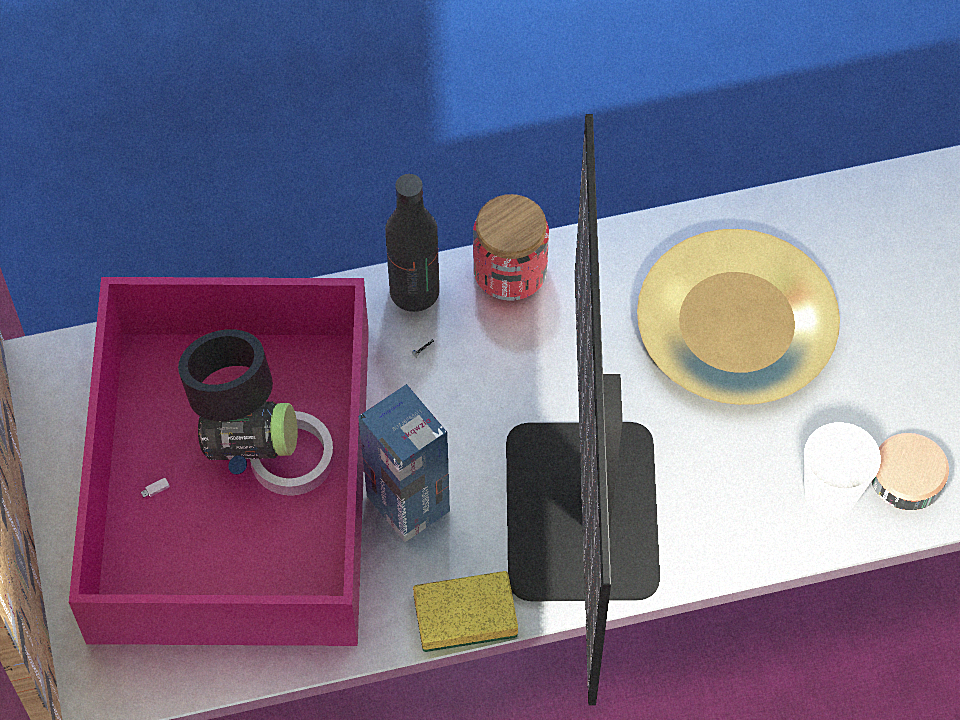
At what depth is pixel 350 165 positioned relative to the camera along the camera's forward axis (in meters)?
3.084

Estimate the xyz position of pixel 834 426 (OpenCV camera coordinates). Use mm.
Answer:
(395, 74, 2536)

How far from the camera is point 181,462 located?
2616mm

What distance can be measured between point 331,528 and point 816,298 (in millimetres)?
640

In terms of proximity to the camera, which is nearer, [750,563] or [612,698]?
[750,563]

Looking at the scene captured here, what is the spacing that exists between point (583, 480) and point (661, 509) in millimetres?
178

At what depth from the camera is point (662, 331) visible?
2687mm

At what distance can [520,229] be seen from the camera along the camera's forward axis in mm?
2641

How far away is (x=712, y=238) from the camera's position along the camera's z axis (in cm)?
274.1

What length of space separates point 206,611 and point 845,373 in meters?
0.802

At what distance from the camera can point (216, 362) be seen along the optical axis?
2.593m

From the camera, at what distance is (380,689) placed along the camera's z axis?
10.935 ft

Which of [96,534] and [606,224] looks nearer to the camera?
[96,534]

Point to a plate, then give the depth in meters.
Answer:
(738,316), 2.706 meters

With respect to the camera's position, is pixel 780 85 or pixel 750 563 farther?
pixel 780 85

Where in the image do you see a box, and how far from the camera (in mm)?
[405,462], 2400 mm

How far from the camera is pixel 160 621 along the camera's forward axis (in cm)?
245.3

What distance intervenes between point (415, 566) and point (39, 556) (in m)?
0.424

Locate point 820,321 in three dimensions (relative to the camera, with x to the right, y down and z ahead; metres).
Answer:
(0.403, -0.046, 2.691)
